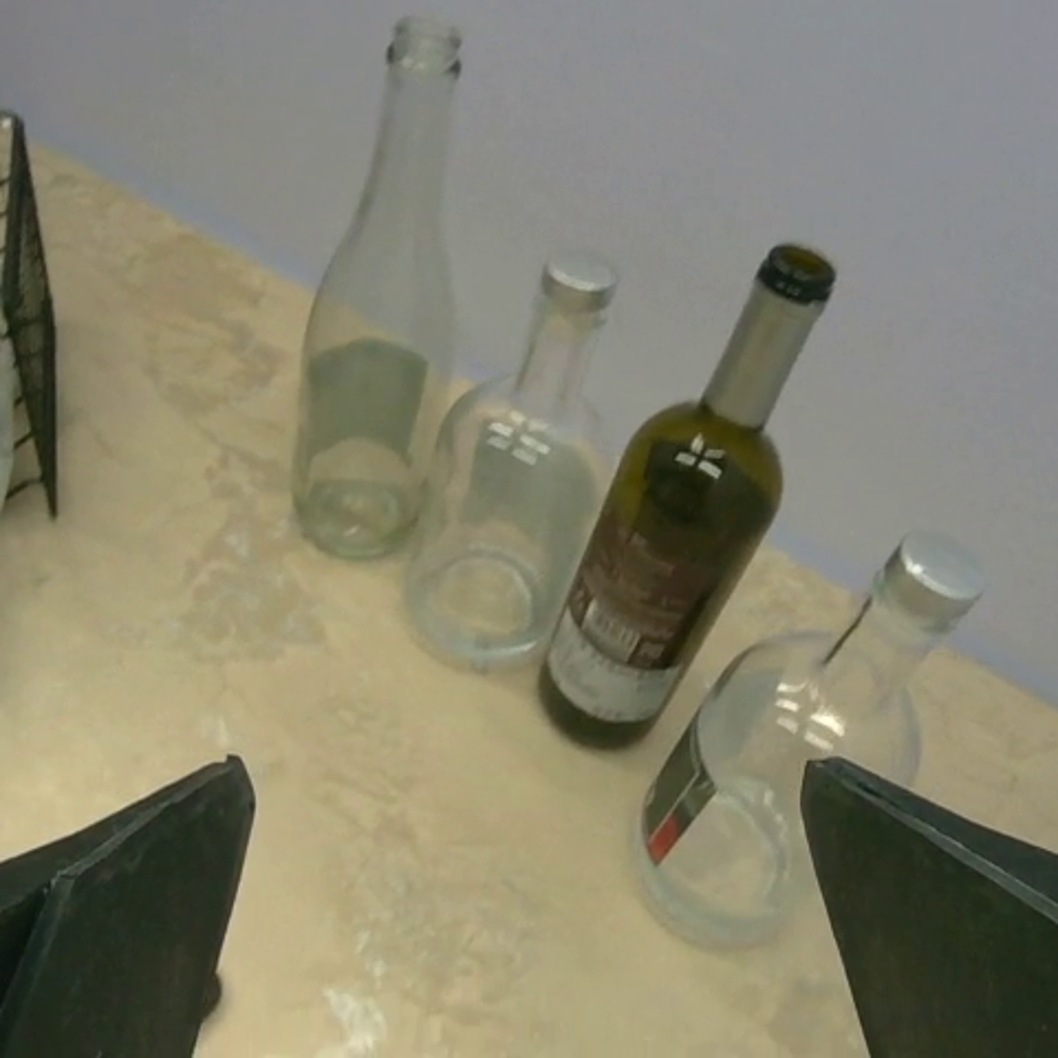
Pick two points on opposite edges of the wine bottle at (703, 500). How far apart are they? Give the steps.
Physical span ~ 7.1 cm
Endpoints: (621, 459), (765, 531)
Span in pixels = sqrt((765 - 621)**2 + (531 - 459)**2) = 161 px
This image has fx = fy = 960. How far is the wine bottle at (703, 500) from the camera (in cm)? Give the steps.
Depth = focal length * physical span / span in pixels = 960 * 7.1 / 161 = 42.3 cm
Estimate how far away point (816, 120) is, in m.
0.54
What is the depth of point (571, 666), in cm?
49.9
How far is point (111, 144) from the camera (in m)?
0.81
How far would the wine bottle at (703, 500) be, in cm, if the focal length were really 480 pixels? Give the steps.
Depth = focal length * physical span / span in pixels = 480 * 7.1 / 161 = 21.2 cm
